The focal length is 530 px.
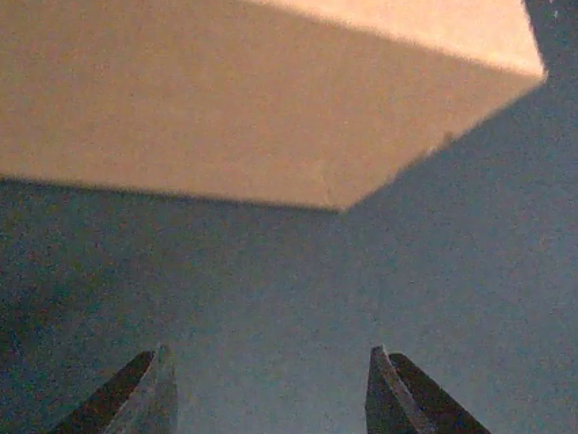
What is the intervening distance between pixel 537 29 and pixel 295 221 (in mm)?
255

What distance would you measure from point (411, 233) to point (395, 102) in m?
0.107

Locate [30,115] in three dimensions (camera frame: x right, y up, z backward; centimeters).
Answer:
(-5.7, 2.2, -11.3)

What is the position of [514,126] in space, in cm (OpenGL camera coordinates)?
(12.2, 4.9, -29.0)

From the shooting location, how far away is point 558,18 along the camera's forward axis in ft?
1.213

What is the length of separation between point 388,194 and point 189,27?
0.480 feet

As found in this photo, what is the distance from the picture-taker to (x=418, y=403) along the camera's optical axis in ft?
0.237

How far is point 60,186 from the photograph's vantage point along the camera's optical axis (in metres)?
0.156

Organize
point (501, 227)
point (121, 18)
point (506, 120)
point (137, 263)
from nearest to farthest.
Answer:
point (121, 18) → point (137, 263) → point (501, 227) → point (506, 120)

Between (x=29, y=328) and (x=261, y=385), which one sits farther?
(x=261, y=385)

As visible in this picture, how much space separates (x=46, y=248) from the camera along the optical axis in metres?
0.148

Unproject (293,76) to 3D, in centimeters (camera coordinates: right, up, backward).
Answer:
(0.1, 2.9, -10.8)

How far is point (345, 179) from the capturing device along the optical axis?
0.540 ft

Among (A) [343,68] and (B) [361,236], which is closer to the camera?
(A) [343,68]

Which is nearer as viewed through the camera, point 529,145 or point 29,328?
point 29,328

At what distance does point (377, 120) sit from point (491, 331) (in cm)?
13.2

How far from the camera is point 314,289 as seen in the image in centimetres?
18.7

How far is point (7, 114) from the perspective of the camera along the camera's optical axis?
0.112 m

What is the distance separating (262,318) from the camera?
173 mm

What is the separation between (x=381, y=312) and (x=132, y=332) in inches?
3.61

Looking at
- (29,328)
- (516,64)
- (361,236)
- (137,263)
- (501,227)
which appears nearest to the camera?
(516,64)

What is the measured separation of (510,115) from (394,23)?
218 mm

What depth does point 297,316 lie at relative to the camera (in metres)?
0.180
